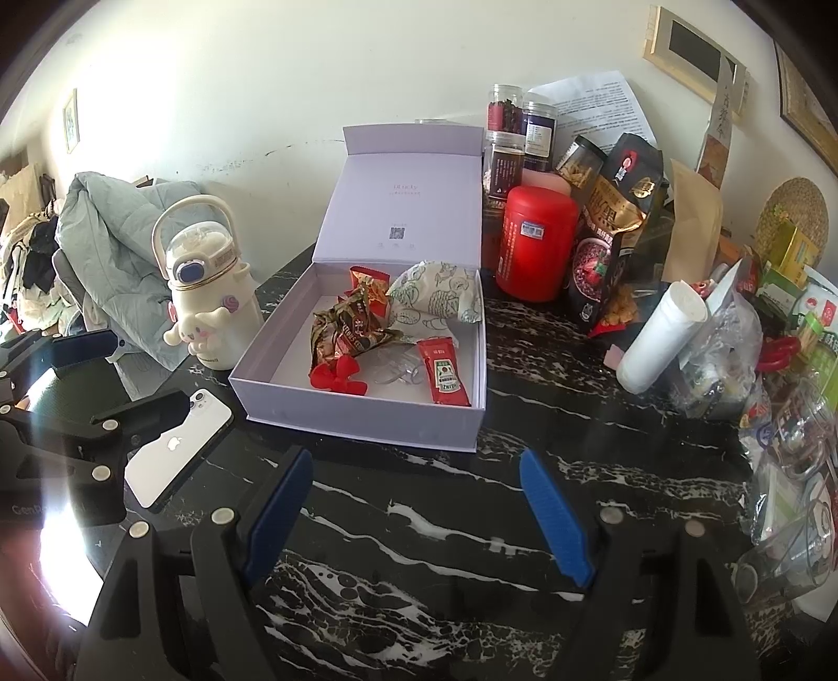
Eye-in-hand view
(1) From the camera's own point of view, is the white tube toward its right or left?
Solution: right
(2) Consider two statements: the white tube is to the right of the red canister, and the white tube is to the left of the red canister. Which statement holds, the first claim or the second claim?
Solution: the first claim
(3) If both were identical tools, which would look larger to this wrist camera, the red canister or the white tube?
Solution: the white tube
